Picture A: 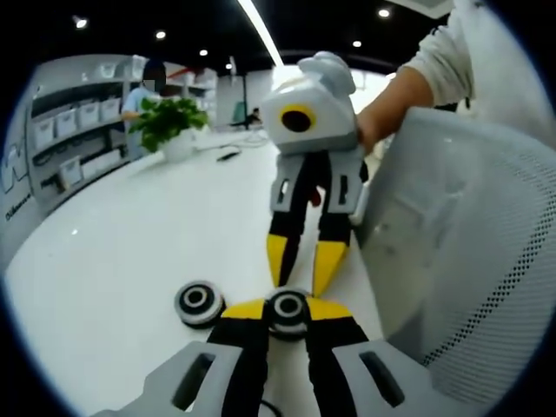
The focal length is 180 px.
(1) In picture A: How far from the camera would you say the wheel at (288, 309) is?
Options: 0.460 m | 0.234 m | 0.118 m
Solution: 0.118 m
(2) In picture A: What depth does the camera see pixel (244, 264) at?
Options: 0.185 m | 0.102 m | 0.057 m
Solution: 0.185 m
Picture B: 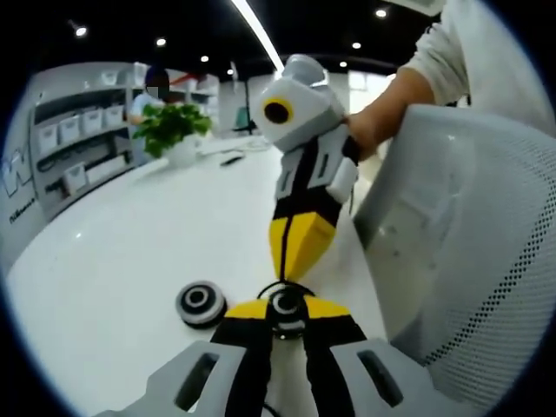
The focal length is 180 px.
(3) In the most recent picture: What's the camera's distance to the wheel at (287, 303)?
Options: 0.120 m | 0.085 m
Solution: 0.120 m
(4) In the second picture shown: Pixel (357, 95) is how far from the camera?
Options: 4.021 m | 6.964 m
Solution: 4.021 m
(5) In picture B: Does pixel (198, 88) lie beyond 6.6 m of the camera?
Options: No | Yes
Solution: No
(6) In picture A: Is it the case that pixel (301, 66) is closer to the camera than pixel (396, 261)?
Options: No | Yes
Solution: Yes
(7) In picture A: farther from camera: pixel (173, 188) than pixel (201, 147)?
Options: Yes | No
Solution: No
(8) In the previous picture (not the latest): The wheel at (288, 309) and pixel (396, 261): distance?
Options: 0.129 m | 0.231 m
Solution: 0.129 m
